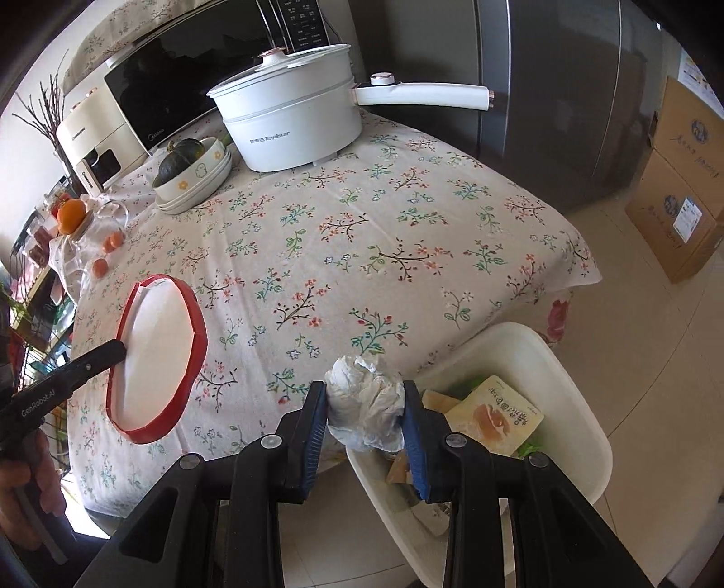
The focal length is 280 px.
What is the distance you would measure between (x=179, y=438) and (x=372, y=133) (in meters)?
0.524

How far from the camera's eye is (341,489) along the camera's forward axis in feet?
1.428

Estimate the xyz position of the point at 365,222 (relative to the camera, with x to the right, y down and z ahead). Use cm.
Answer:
(0.1, -10.5, 29.4)

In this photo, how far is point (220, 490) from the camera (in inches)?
2.39

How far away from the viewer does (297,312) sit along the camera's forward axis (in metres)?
0.253

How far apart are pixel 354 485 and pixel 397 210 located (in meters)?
0.447

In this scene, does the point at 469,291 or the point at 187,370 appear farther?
the point at 469,291

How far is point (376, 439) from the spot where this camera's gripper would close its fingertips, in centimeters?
2.2

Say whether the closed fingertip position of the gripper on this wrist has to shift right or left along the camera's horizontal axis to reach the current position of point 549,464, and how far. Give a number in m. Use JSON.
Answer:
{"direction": "right", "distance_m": 0.052}

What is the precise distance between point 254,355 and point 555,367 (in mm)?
291

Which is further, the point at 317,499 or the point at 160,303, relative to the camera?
the point at 317,499

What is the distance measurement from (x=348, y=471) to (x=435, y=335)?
36.0 cm

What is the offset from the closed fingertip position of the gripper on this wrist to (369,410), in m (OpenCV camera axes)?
(0.001, 0.003, -0.015)

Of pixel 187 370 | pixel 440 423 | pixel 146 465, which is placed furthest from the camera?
pixel 146 465

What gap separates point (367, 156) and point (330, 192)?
0.326 ft

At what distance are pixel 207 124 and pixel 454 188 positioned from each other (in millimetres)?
539

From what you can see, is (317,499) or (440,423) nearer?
(440,423)

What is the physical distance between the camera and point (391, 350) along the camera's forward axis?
216 millimetres

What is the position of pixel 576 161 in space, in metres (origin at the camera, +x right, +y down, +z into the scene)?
(0.505, -0.375, 0.438)

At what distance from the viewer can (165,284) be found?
15.4 cm

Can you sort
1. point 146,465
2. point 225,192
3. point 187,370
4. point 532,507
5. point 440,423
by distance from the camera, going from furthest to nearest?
1. point 225,192
2. point 146,465
3. point 187,370
4. point 440,423
5. point 532,507

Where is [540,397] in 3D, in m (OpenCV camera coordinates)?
(0.199, 0.089, 0.260)

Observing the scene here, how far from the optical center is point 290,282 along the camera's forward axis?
0.895ft

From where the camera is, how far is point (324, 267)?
0.897 ft

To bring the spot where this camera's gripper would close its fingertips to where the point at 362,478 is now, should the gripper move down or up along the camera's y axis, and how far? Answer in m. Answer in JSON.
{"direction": "down", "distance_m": 0.104}

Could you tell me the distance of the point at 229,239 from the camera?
0.330 metres

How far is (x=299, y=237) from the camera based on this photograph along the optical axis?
0.303 metres
